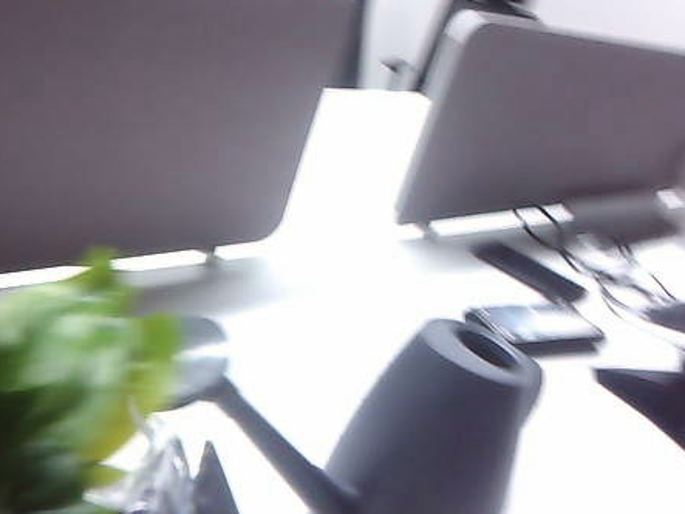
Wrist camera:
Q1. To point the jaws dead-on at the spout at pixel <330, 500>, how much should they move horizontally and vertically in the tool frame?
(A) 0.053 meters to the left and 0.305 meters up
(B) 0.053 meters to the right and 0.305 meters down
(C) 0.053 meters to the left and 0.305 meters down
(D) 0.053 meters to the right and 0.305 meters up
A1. (B) 0.053 meters to the right and 0.305 meters down

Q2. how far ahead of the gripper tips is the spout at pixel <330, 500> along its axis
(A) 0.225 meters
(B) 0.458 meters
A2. (A) 0.225 meters

